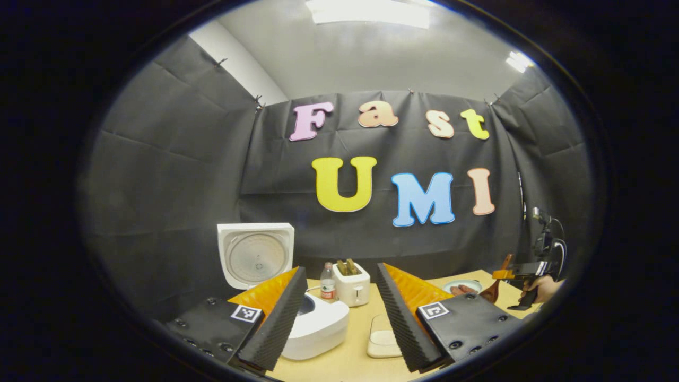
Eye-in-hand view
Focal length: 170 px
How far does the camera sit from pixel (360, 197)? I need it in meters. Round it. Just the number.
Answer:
0.90
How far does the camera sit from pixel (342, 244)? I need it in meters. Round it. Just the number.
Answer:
0.87
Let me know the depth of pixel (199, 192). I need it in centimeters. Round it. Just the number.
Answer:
68
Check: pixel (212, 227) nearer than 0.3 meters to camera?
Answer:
no
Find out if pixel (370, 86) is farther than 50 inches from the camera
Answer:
yes
